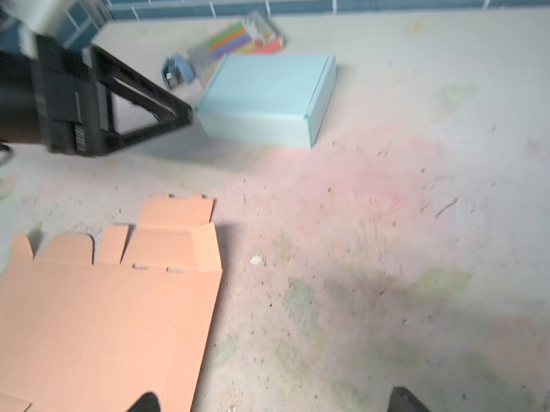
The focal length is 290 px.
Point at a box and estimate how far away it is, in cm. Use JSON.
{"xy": [268, 94], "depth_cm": 34.3}
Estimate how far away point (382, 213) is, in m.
0.288
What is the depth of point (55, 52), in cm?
18.0
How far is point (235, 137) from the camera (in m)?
0.379
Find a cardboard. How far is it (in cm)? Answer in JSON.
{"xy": [88, 333], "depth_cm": 30.9}
